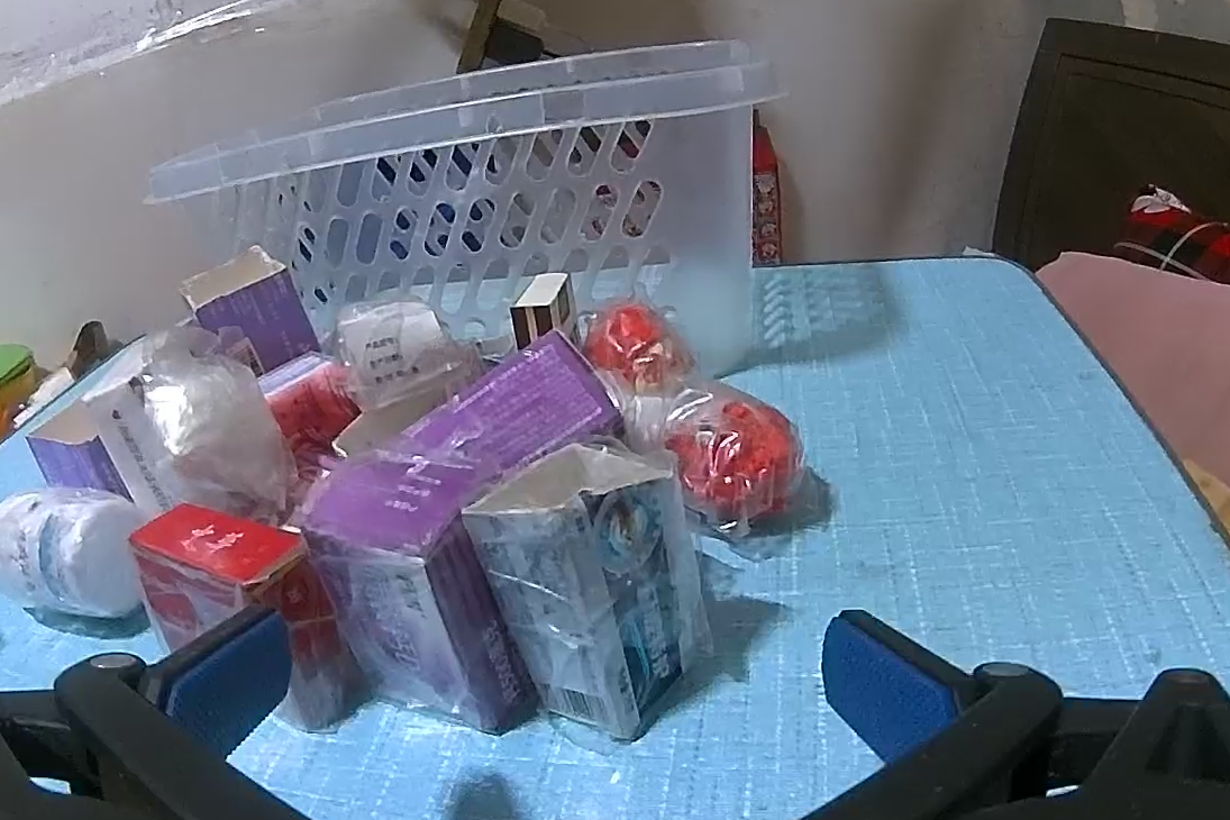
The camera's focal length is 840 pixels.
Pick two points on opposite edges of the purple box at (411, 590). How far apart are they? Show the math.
Actual span: about 6.4 cm
Endpoints: (379, 454), (440, 710)
Span in pixels = sqrt((440 - 379)^2 + (710 - 454)^2) = 263 px
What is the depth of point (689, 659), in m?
0.201
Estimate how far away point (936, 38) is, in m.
1.043
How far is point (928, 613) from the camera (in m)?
0.204
